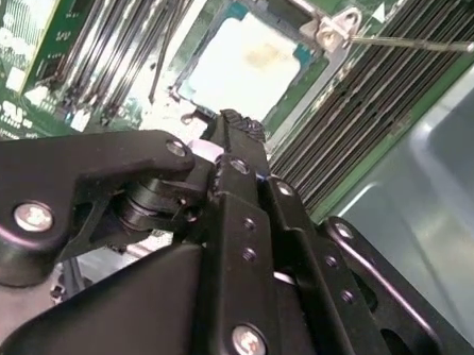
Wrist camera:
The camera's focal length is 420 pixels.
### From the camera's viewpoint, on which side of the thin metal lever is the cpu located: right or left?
left

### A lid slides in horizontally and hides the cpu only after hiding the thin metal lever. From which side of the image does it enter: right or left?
right

